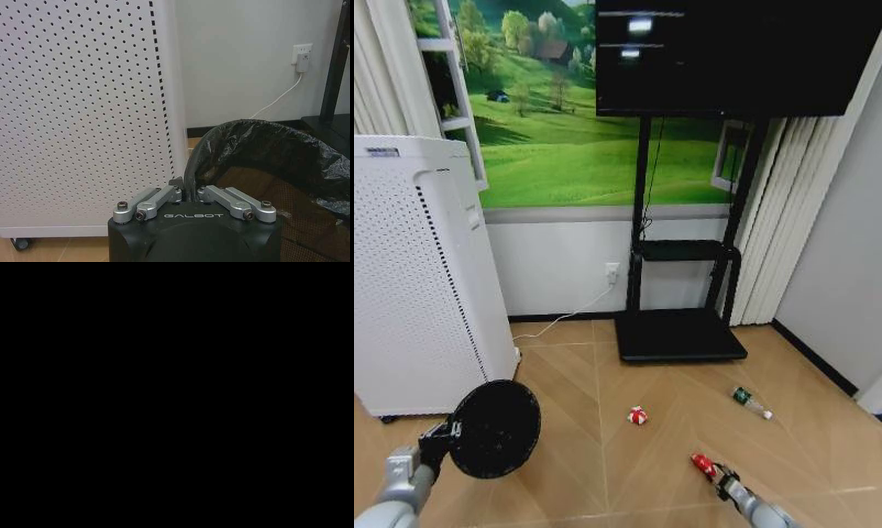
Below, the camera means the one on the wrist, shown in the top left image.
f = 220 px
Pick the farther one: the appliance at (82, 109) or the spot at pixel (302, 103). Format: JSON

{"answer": "spot at pixel (302, 103)"}

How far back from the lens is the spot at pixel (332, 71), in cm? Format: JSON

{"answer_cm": 89.8}

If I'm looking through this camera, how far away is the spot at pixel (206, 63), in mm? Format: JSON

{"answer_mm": 1010}

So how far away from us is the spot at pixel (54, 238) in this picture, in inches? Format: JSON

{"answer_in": 25.9}

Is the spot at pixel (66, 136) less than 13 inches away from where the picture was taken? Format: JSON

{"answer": false}

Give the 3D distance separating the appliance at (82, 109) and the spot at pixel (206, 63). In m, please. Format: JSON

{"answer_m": 0.732}

